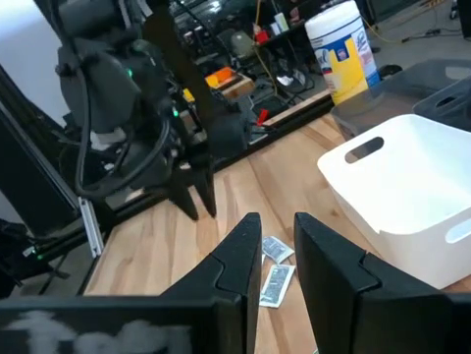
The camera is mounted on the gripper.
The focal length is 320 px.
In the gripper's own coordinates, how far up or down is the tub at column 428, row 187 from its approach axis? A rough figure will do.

The gripper's vertical error to the tub at column 428, row 187, expressed in its own frame, is 9 centimetres down.

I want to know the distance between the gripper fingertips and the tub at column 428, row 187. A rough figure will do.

The separation between the fingertips and the tub at column 428, row 187 measures 35 centimetres.

